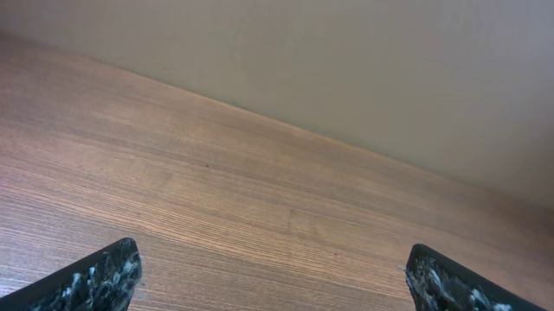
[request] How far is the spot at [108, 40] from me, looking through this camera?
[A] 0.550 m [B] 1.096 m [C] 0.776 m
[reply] A
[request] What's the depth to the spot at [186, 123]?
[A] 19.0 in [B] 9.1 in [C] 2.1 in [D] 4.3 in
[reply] A
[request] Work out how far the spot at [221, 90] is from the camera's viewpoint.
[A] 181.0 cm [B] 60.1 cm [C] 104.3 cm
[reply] B
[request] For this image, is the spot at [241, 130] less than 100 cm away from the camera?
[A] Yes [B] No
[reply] A
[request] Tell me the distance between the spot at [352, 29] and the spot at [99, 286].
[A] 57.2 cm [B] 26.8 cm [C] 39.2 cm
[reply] A
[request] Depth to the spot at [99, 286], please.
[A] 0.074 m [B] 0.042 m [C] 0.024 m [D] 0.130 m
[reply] A
